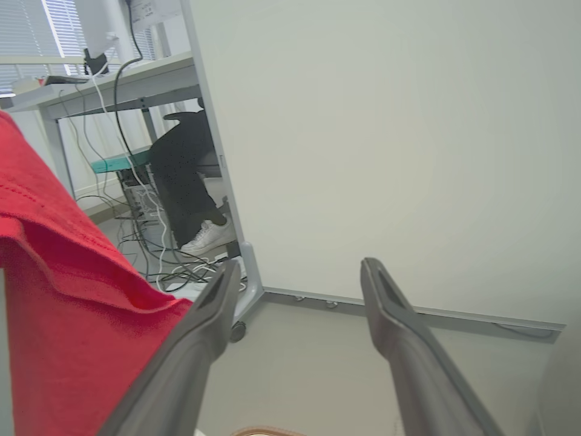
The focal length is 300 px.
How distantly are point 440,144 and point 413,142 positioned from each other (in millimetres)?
53

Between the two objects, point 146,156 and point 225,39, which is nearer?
point 225,39

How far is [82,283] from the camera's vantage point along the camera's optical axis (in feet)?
0.546

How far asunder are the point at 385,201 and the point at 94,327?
650mm

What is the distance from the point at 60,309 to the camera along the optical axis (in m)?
0.163

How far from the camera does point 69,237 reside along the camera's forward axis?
5.92 inches

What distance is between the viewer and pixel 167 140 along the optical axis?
55.61 inches

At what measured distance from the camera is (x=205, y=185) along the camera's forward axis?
1.591 m

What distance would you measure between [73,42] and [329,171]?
278.7cm

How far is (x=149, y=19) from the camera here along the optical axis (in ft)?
3.573

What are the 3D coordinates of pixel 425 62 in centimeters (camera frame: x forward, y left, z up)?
(58.2, -25.9, 29.9)

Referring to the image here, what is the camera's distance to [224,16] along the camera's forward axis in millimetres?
709

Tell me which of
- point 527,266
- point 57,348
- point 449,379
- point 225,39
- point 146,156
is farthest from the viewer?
point 146,156

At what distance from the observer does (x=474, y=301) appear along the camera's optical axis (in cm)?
71.5

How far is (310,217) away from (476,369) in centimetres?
55.5

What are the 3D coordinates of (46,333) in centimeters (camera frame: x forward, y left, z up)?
(16.1, 13.8, -6.5)

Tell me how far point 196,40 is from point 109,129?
1850 millimetres

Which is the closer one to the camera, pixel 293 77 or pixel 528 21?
pixel 528 21

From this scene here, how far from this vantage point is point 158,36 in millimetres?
2822

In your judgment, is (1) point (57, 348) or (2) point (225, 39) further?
(2) point (225, 39)

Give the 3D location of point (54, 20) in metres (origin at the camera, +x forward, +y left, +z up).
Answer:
(2.334, 1.805, 1.509)

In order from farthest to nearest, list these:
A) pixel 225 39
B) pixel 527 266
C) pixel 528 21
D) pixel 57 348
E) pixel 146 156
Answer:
1. pixel 146 156
2. pixel 225 39
3. pixel 527 266
4. pixel 528 21
5. pixel 57 348

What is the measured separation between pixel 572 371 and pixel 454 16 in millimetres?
597
